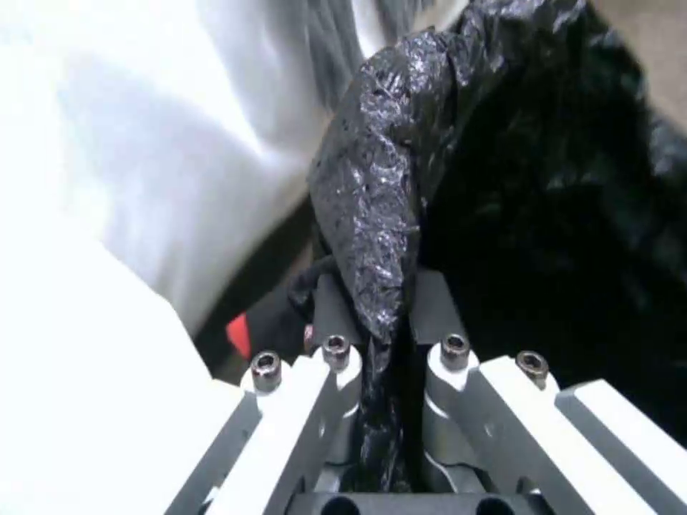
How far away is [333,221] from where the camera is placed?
4.43 inches

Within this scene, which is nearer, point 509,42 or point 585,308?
point 509,42

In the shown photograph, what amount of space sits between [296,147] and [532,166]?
168 mm

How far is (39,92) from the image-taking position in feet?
0.521

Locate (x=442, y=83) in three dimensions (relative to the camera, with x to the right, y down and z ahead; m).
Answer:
(0.035, -0.048, 0.125)

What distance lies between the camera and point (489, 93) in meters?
0.144

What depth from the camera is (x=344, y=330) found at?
102 mm

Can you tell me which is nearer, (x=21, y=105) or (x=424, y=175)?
(x=424, y=175)

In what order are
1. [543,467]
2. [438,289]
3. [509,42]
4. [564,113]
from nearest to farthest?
[543,467] < [438,289] < [509,42] < [564,113]

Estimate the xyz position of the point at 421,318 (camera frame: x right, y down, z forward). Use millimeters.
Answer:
(22, 12, 102)

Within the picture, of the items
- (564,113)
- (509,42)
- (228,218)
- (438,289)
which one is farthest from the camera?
(228,218)

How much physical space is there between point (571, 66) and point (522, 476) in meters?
0.140

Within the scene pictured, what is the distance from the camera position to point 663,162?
0.159 metres

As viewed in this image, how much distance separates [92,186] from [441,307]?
178 mm

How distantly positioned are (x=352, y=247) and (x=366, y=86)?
44 mm

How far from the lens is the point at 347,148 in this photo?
114 millimetres

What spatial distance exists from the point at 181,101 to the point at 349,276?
0.154 metres

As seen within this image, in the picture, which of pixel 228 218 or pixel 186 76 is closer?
pixel 186 76

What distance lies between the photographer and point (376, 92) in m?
0.116

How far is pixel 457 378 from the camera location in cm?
8.9

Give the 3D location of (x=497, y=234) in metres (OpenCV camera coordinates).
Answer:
(0.082, -0.011, 0.189)

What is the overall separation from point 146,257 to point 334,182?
0.142 m

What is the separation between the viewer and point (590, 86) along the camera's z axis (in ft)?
0.506
